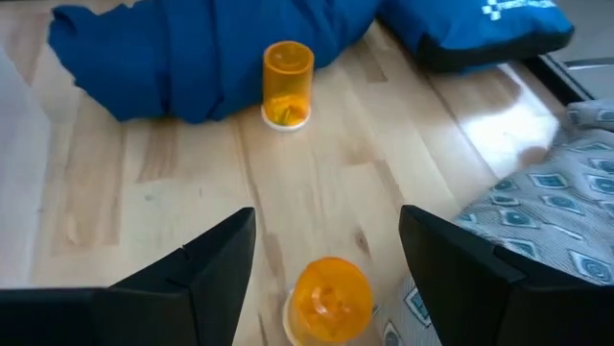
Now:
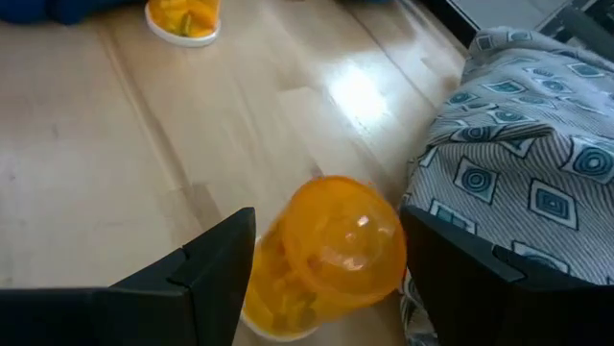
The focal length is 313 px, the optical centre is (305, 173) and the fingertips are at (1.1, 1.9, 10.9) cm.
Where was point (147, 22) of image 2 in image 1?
[262, 117]
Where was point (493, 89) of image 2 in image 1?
[537, 182]
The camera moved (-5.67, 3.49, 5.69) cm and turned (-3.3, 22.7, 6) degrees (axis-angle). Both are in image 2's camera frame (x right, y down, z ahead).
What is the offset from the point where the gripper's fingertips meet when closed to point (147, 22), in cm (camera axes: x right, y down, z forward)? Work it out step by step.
In image 1: (262, 117)
Lens distortion: small
Corrected for the turn = (262, 117) rotated by (3.3, -22.7, -6) degrees = (111, 101)
Parallax in y = 101 - 22 = 79 px
Pixels from centre = 101 - 173 = -72 px
Depth = (focal length * move down - pixels from centre * move ahead) / parallax = (313 * 3.49 - (-72) * 5.69) / 79 = (1092.37 - (-409.68)) / 79 = 1502.05 / 79 = 19.0 cm
Right of the camera ~ -9.8 cm
Down from the camera ~ -9.3 cm
From the fingertips = (right, down, depth) - fingertips = (-9.8, -9.3, 19.0) - (1.1, 1.9, 10.9) = (-10.9, -11.2, 8.1) cm
Between the fingers? no
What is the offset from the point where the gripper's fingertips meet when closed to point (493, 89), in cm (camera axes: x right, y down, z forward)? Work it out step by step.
In image 1: (537, 182)
Lens distortion: small
Corrected for the turn = (537, 182) rotated by (3.3, -22.7, -6) degrees = (381, 149)
Parallax in x = 381 - 493 = -112 px
Pixels from centre = 381 - 305 = 76 px
Depth = (focal length * move right - pixels from centre * move ahead) / parallax = (313 * (-5.67) - 76 * 5.69) / (-112) = (-1774.71 - 432.44) / (-112) = -2207.15 / (-112) = 19.7 cm
Right of the camera = (x - centre x) * depth / focal length = (493 - 305) * 19.7 / 313 = 11.8 cm
Down from the camera = (y - centre y) * depth / focal length = (89 - 173) * 19.7 / 313 = -5.3 cm
From the fingertips = (right, down, depth) - fingertips = (11.8, -5.3, 19.7) - (1.1, 1.9, 10.9) = (10.7, -7.2, 8.8) cm
Between the fingers? no
